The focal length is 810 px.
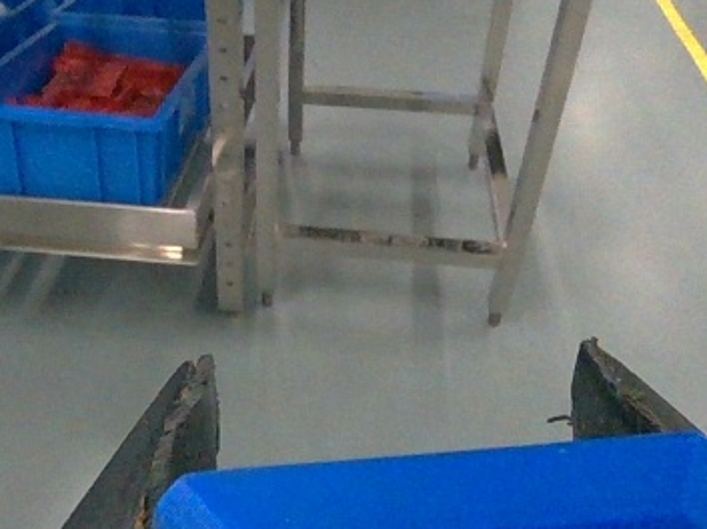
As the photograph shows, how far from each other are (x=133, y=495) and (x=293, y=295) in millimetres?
1625

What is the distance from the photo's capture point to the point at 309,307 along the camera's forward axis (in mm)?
1667

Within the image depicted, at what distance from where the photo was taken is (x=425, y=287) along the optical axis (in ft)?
5.70

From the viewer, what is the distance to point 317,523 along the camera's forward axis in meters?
0.06

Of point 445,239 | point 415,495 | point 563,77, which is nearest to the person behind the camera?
point 415,495

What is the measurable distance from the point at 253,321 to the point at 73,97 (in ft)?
1.81

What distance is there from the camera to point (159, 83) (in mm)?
1538

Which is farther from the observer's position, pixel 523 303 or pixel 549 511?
pixel 523 303

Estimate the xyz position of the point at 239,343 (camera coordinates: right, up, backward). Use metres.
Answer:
(-0.222, -0.152, -1.577)

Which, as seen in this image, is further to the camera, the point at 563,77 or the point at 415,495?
the point at 563,77

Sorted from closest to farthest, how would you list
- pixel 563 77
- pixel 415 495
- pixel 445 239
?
pixel 415 495
pixel 563 77
pixel 445 239

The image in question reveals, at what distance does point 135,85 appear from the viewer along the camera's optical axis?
1531 mm

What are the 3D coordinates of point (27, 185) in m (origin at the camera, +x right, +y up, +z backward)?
(-0.532, 0.129, -1.294)

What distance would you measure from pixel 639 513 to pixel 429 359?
1522 millimetres

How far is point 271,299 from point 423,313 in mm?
312

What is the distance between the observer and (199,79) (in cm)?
143.7

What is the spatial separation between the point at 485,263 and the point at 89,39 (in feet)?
2.99

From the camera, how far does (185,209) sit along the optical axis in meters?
1.29

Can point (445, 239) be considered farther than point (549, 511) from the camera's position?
Yes

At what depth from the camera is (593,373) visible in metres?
0.09

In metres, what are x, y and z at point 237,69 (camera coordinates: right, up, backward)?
(-0.182, 0.306, -1.247)

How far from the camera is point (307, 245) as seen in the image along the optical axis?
60.70 inches

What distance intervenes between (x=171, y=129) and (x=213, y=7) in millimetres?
225
